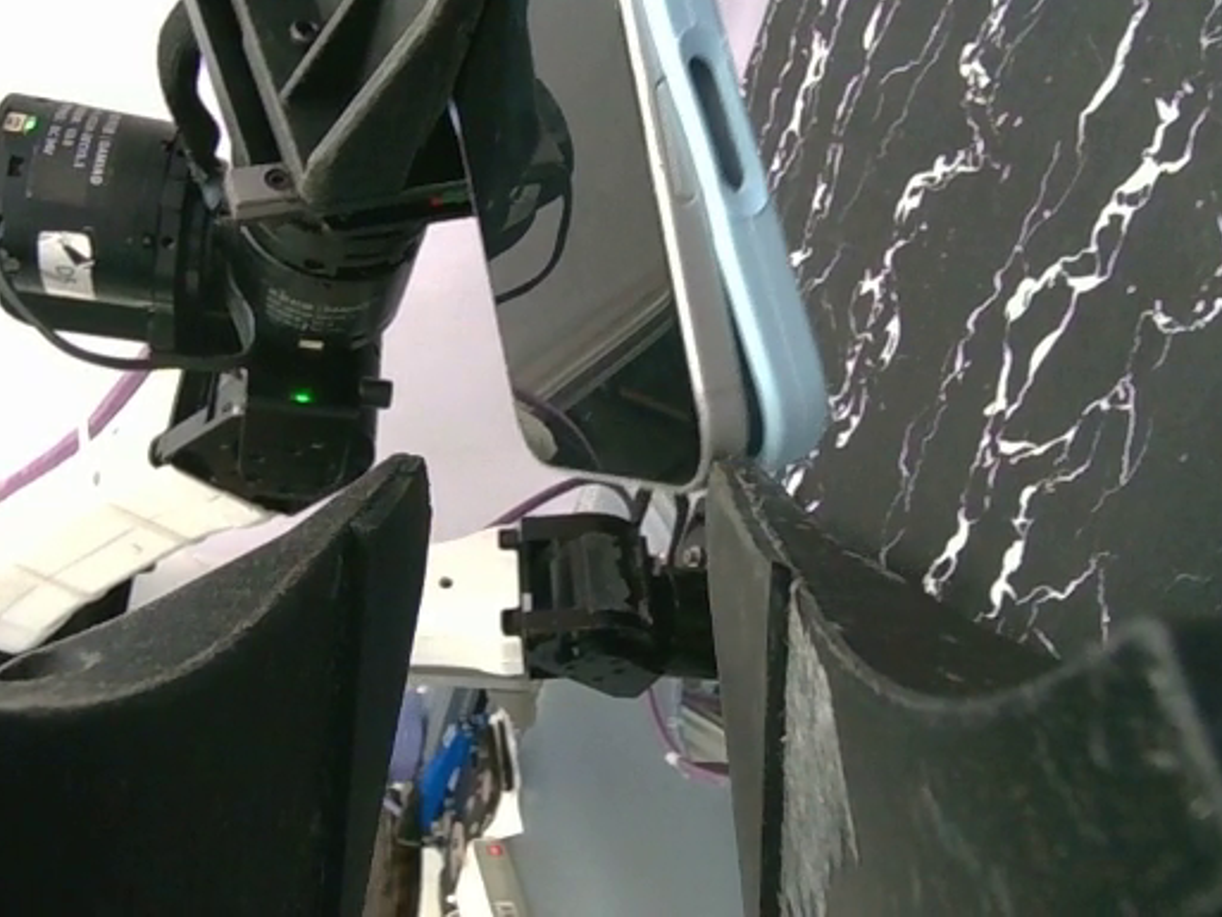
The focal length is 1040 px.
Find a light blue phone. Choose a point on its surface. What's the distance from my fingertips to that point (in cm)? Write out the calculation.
Where the fingertips would meet: pixel (561, 478), depth: about 14.9 cm
Light blue phone: pixel (722, 156), depth: about 14.2 cm
Forward = object depth - fingertip depth = 14.2 - 14.9 = -0.7 cm
Right of the fingertips: about 2.2 cm
Down from the fingertips: about -4.5 cm
Distance = sqrt(forward^2 + right^2 + down^2) = sqrt((-0.7)^2 + 2.2^2 + (-4.5)^2) = 5.1 cm
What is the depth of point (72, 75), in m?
0.652
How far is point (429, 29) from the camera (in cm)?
18.1
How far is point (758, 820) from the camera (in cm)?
9.6
